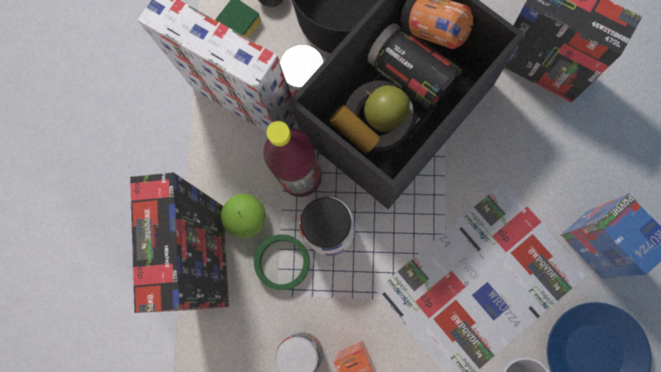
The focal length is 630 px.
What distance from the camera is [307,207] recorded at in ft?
3.240

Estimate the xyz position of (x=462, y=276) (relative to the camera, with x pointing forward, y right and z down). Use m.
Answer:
(1.088, 0.227, 0.155)

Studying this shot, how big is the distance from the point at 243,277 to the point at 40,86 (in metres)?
1.360

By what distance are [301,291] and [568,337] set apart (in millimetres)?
455

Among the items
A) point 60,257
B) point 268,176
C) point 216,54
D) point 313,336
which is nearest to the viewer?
point 216,54

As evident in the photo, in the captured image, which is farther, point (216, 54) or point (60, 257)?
point (60, 257)

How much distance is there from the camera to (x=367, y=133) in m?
0.996

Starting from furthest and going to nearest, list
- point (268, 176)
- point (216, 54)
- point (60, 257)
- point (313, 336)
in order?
point (60, 257) → point (268, 176) → point (313, 336) → point (216, 54)

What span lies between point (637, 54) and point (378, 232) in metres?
0.567

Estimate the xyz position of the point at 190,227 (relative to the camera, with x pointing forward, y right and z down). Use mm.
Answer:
(898, -198, 59)

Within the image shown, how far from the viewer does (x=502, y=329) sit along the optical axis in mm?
1068

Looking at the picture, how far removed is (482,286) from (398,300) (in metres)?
0.146

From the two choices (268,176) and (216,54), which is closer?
(216,54)

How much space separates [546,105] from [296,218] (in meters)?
0.491

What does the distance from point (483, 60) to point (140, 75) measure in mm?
1343

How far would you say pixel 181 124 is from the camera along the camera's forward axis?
2.042 m

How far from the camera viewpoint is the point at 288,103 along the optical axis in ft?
3.414

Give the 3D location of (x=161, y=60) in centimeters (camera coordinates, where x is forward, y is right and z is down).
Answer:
(208.5, -55.7, -41.4)

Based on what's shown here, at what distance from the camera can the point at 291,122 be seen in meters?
1.123

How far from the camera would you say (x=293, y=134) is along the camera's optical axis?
36.04 inches

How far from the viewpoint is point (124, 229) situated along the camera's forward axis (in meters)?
1.989

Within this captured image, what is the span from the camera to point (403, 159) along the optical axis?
1.127 m
